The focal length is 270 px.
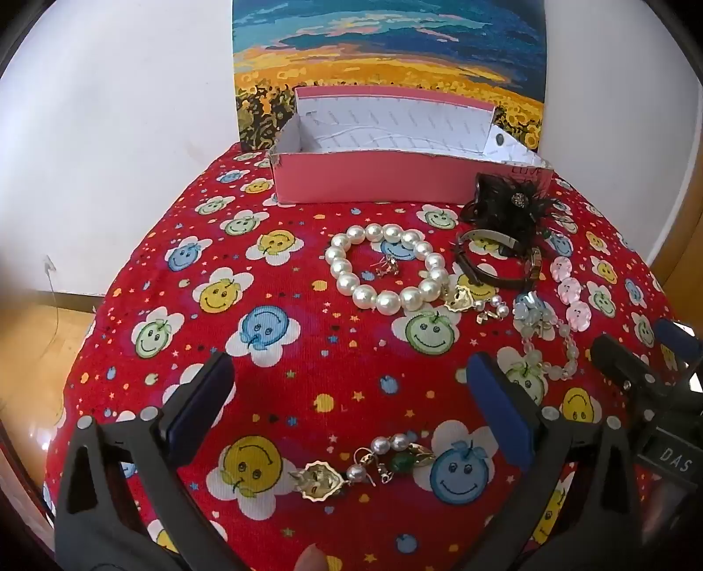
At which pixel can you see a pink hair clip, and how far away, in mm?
(570,290), 141 mm

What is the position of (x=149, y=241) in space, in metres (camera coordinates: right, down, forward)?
(-0.180, -0.035, 0.195)

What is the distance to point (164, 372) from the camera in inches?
4.55

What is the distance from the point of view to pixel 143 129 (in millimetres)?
355

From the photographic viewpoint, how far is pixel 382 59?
27.8cm

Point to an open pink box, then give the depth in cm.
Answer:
(374, 175), 20.8 cm

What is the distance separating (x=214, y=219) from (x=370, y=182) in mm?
139

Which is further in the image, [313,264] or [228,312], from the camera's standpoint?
[313,264]

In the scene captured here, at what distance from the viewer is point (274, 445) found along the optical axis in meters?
0.096

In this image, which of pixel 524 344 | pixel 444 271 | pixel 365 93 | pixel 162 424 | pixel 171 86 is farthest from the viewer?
pixel 171 86

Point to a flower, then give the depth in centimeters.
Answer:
[530,310], 13.7 centimeters

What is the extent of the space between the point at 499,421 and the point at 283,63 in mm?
432

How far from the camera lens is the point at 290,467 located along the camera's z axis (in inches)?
3.51

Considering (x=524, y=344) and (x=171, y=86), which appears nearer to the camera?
(x=524, y=344)

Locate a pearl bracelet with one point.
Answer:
(386, 267)

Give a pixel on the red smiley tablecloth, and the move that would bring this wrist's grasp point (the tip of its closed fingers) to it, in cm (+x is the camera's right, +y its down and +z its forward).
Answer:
(273, 364), offset (-3.6, 0.6, -0.7)

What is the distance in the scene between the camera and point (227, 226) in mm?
203

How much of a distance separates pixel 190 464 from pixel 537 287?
0.757 ft

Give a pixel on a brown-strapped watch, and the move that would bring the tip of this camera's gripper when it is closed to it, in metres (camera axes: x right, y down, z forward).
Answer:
[496,259], offset (0.110, -0.050, 0.047)

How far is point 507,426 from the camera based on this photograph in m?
0.066

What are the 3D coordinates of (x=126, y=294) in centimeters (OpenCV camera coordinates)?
(-16.7, 1.1, 15.4)

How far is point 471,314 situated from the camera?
14.2 cm

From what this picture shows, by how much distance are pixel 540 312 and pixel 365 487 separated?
0.137 m
